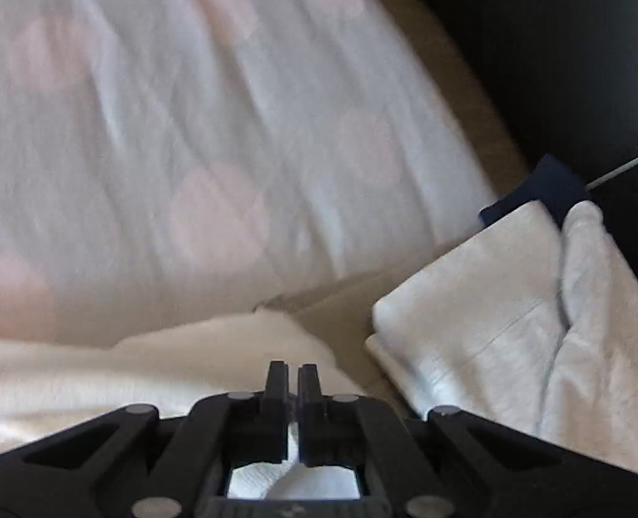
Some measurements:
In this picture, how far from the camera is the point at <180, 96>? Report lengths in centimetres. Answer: 29.1 centimetres.
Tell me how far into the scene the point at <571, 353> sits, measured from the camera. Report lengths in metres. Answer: Depth: 0.217 metres.
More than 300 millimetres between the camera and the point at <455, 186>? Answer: yes
